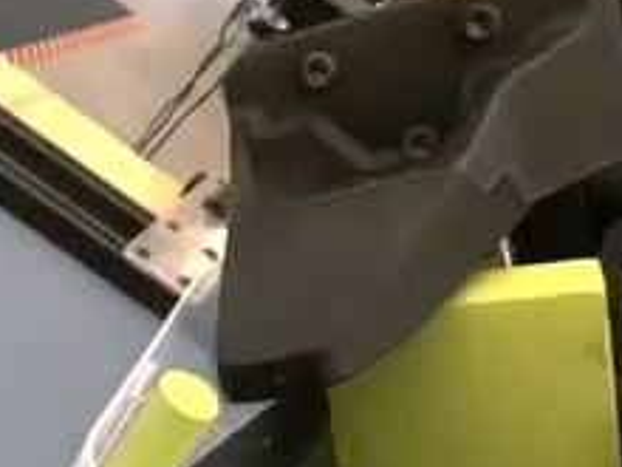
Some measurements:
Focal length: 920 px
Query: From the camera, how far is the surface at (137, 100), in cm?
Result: approx. 291.7 centimetres
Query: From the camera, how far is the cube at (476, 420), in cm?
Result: approx. 9.5 centimetres
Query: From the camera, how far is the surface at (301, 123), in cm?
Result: approx. 13.6 centimetres
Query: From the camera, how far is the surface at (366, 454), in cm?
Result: approx. 9.7 centimetres
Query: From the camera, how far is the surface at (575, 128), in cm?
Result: approx. 12.4 centimetres
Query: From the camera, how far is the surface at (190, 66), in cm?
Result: approx. 343.5 centimetres
